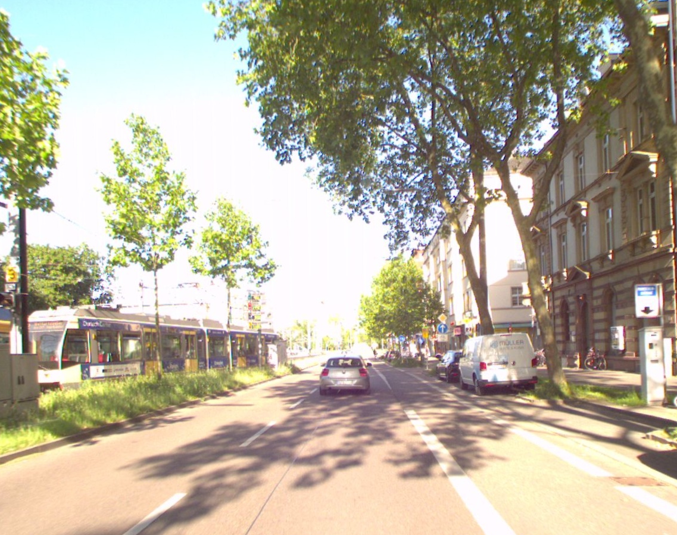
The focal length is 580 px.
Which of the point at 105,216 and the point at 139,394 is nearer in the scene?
the point at 139,394

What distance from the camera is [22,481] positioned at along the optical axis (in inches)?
265

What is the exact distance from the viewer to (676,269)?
2191 centimetres

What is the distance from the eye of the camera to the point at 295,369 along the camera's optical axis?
41010 millimetres

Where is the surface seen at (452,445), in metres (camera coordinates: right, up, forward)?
(1.77, -2.77, 8.76)

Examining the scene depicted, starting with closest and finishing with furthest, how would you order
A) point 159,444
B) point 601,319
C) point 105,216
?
1. point 159,444
2. point 105,216
3. point 601,319

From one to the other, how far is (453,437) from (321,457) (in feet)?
9.03

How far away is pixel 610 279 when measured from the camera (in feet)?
92.6

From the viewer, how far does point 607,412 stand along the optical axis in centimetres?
1214

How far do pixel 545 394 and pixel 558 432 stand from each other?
5.75 m

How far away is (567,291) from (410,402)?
21.3m

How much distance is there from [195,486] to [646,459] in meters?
5.77

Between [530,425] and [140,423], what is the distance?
8.18 m

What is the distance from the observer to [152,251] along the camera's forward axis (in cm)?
1896

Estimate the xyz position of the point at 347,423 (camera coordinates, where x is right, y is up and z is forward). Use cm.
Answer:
(17, -321, 1163)

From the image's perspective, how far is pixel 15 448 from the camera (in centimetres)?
841

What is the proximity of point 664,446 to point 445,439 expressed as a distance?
320cm

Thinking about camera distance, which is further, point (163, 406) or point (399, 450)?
point (163, 406)

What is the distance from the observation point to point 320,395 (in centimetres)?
1926

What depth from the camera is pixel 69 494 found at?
6.02 metres

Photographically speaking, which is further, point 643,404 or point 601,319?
point 601,319

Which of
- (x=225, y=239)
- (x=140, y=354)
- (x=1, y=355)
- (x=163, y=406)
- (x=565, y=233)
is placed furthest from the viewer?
(x=565, y=233)

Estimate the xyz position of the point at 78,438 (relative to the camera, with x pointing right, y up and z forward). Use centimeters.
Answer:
(-467, -304, 1000)
